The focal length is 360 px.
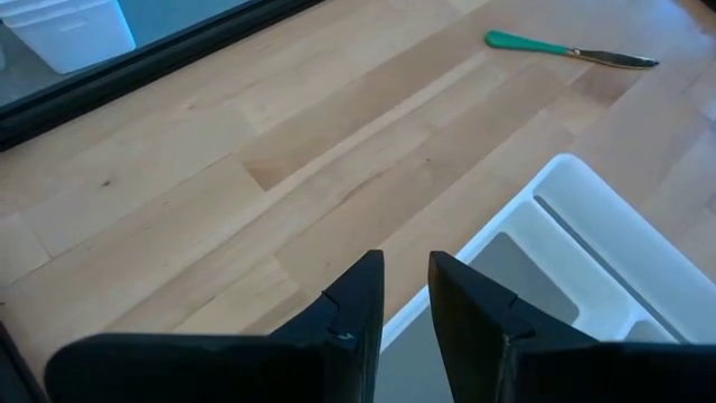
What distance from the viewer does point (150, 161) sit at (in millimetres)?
297

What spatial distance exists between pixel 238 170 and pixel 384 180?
0.412 feet

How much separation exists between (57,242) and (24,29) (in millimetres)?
165

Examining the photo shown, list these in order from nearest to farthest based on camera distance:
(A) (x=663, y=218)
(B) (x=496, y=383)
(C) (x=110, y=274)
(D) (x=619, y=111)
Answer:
1. (B) (x=496, y=383)
2. (C) (x=110, y=274)
3. (A) (x=663, y=218)
4. (D) (x=619, y=111)

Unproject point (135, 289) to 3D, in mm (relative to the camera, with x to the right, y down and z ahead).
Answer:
(-164, 61, 262)

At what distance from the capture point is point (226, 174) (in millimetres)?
304

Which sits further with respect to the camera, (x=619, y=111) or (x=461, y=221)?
(x=619, y=111)

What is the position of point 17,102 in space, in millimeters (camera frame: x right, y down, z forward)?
(-269, -81, 281)

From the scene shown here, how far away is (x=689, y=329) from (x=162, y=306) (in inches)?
17.14

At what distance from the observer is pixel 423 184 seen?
329mm

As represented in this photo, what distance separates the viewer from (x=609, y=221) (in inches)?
12.42

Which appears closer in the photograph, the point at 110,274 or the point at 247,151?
the point at 110,274

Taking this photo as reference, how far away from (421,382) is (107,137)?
0.317 m

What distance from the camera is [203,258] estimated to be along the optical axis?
0.277 metres

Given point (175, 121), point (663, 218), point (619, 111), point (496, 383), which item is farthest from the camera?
point (619, 111)

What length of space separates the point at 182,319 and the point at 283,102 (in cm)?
20.2

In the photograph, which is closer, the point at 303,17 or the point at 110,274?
the point at 110,274

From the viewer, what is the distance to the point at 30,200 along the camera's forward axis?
271mm

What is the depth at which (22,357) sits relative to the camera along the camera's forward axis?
237 millimetres

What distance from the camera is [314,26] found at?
0.375m

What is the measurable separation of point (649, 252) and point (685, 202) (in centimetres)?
12.0

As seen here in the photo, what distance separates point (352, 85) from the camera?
0.356 metres

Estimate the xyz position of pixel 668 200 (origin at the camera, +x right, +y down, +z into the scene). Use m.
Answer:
(0.315, -0.005, 0.368)
